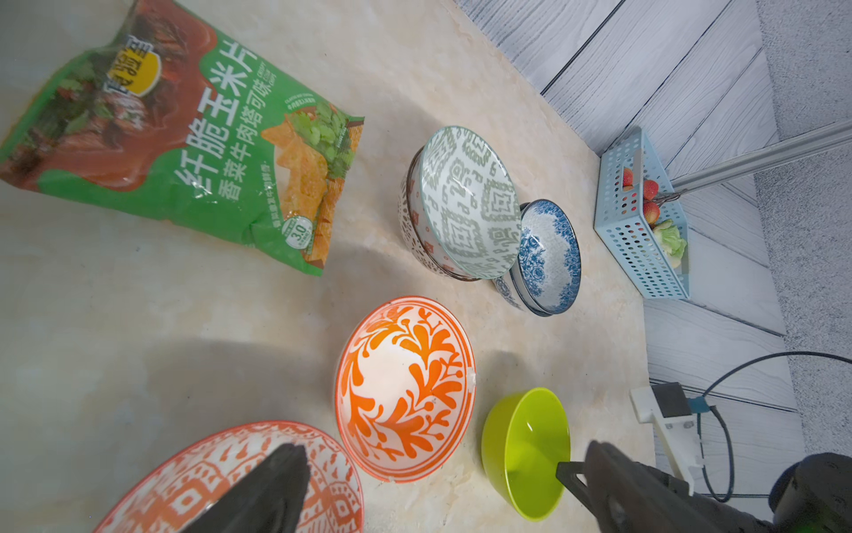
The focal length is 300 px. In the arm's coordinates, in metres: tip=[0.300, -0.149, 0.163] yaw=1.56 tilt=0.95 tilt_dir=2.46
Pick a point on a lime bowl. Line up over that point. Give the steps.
Lime bowl: at (525, 431)
Where the gripper would land: (293, 394)
Error right in the image ~ 0.239 m
Error up in the image ~ -0.054 m
Image right, in the arm's axes = (cos(yaw), sin(yaw)) = (cos(1.56), sin(1.56)) = (0.011, 1.000)
Image up, in the arm's axes = (-sin(yaw), cos(yaw)) = (-1.000, 0.011)
Move = error right * image right + error up * image up = 0.239 * (0.011, 1.000) + (-0.054) * (-1.000, 0.011) = (0.057, 0.238) m
New position = tip + move = (0.300, -0.149) + (0.057, 0.238) = (0.357, 0.089) m
Length of the move = sqrt(0.057**2 + 0.238**2) = 0.245 m
Lined up before moving (within 0.02 m)? 0.245 >= 0.02, so no
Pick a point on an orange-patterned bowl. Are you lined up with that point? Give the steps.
Orange-patterned bowl: at (406, 372)
Where the gripper would land: (293, 394)
Error right in the image ~ 0.084 m
Error up in the image ~ 0.010 m
Image right, in the arm's axes = (cos(yaw), sin(yaw)) = (cos(1.56), sin(1.56)) = (0.011, 1.000)
Image up, in the arm's axes = (-sin(yaw), cos(yaw)) = (-1.000, 0.011)
Move = error right * image right + error up * image up = 0.084 * (0.011, 1.000) + 0.010 * (-1.000, 0.011) = (-0.009, 0.084) m
New position = tip + move = (0.300, -0.149) + (-0.009, 0.084) = (0.291, -0.065) m
Length of the move = sqrt((-0.009)**2 + 0.084**2) = 0.084 m
Lined up (within 0.02 m)? 0.084 >= 0.02, so no
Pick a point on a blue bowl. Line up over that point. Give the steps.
Blue bowl: at (548, 256)
Where the gripper would land: (293, 394)
Error right in the image ~ 0.266 m
Error up in the image ~ 0.131 m
Image right, in the arm's axes = (cos(yaw), sin(yaw)) = (cos(1.56), sin(1.56)) = (0.011, 1.000)
Image up, in the arm's axes = (-sin(yaw), cos(yaw)) = (-1.000, 0.011)
Move = error right * image right + error up * image up = 0.266 * (0.011, 1.000) + 0.131 * (-1.000, 0.011) = (-0.128, 0.267) m
New position = tip + move = (0.300, -0.149) + (-0.128, 0.267) = (0.172, 0.118) m
Length of the move = sqrt((-0.128)**2 + 0.267**2) = 0.296 m
Lined up before moving (within 0.02 m)? 0.296 >= 0.02, so no
